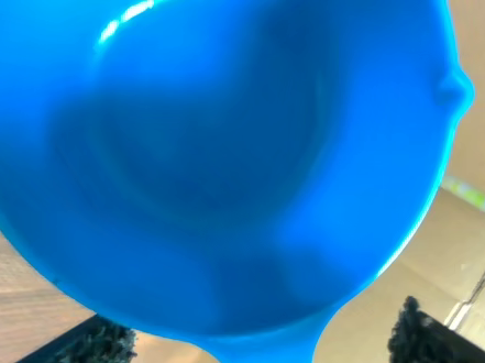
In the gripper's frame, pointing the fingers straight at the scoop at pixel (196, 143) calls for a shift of 2 centimetres to the left and 4 centimetres up.
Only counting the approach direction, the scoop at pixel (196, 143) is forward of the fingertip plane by 3 centimetres.
